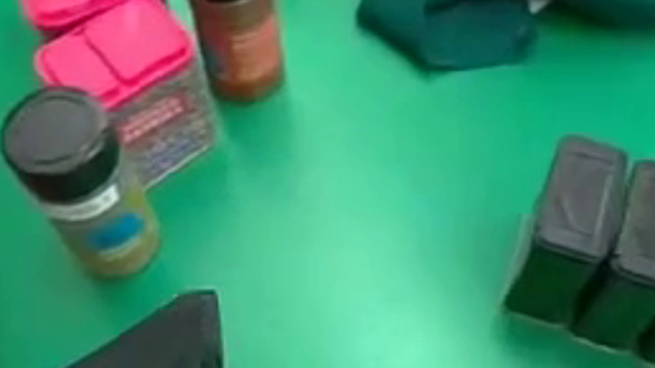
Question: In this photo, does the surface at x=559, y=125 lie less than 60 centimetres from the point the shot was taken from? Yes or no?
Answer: yes

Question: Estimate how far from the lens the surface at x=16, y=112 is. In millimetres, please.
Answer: 341 millimetres

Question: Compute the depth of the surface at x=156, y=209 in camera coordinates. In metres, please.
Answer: 0.439 metres

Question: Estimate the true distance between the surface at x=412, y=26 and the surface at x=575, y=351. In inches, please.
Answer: 8.0 inches

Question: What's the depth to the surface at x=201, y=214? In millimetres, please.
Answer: 437 millimetres

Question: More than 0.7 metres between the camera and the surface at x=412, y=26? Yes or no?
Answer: no

